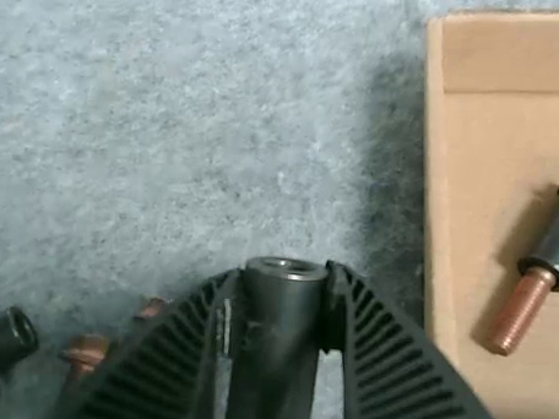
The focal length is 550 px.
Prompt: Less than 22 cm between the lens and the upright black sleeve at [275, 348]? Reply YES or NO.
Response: YES

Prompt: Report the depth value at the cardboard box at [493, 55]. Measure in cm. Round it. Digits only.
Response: 22

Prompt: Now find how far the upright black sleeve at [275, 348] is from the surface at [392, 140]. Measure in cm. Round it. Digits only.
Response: 13

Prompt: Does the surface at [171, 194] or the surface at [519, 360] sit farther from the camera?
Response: surface at [171, 194]

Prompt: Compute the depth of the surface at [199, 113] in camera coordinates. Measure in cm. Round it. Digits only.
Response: 25

